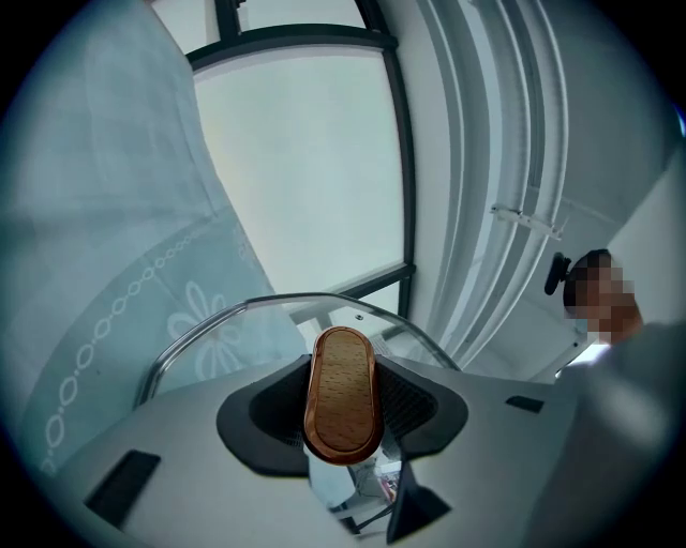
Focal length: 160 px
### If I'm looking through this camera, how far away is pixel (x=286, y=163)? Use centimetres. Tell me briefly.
72.2 centimetres, roughly.

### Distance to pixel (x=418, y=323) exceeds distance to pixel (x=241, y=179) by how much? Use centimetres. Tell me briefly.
Around 95.4 centimetres, I think.

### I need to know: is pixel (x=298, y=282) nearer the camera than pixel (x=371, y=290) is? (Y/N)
Y.

